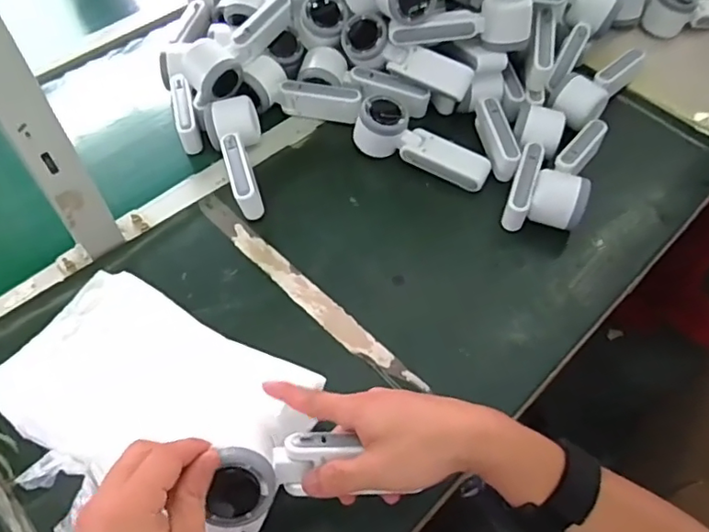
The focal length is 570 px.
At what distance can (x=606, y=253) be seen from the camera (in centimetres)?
63.1

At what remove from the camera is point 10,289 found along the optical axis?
0.592 m

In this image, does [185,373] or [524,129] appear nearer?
[185,373]

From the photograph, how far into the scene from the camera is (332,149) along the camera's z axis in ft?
2.306

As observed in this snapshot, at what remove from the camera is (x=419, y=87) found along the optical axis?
71.5 cm

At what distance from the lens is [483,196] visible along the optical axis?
67.3 centimetres

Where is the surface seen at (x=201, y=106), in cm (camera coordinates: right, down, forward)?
(-18.4, -19.1, 68.5)

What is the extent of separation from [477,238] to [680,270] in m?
0.807

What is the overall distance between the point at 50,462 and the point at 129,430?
0.059 metres

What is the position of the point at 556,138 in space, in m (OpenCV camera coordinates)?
(0.233, -0.147, 0.661)

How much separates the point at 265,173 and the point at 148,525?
0.443m

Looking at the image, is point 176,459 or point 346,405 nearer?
point 176,459

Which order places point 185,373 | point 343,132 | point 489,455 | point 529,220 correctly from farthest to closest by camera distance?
point 343,132, point 529,220, point 185,373, point 489,455

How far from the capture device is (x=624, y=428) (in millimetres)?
1413

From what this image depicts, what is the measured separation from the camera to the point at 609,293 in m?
0.589

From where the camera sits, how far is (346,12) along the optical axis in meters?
0.713

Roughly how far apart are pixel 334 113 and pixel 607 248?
0.357 metres

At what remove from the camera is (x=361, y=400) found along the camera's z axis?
39.9 cm

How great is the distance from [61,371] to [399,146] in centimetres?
43.0

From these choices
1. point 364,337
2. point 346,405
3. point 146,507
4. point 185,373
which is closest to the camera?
point 146,507

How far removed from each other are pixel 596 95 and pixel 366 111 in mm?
289

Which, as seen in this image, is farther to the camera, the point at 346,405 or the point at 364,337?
the point at 364,337

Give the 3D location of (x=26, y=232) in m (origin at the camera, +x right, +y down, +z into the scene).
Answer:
(-0.365, -0.037, 0.634)
